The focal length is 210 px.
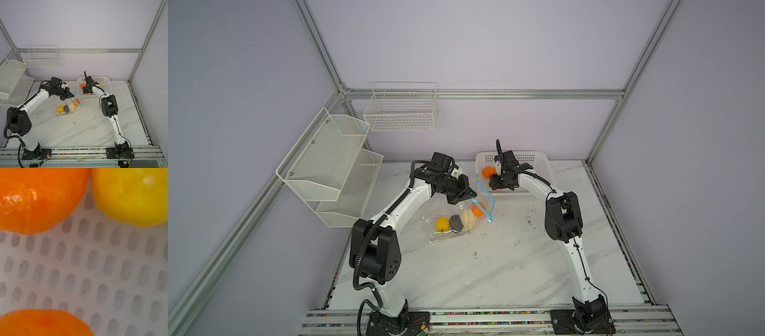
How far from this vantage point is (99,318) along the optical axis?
0.127 m

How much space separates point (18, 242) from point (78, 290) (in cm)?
4.5

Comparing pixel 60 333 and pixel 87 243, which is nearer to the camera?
pixel 60 333

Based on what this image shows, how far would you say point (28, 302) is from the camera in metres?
0.124

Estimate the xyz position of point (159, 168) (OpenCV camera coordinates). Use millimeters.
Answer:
(25, -28, 82)

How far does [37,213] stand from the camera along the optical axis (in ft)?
0.289

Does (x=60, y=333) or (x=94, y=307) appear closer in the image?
(x=60, y=333)

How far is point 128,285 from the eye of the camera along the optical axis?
0.130 metres

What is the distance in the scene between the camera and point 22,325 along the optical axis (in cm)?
7.3

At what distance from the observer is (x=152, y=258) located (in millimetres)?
131

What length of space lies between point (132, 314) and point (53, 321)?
2.48 inches

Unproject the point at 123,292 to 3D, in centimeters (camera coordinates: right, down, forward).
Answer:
(2.0, 2.1, 12.9)

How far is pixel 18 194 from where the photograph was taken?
8.2 cm

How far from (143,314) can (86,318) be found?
0.101 feet

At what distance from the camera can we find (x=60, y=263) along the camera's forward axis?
0.127 meters

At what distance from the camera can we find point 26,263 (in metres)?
0.125

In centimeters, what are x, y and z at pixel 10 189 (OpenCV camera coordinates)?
(-3.0, -2.4, 8.0)

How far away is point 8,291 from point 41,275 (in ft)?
0.073

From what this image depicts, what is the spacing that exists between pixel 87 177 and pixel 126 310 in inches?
2.83
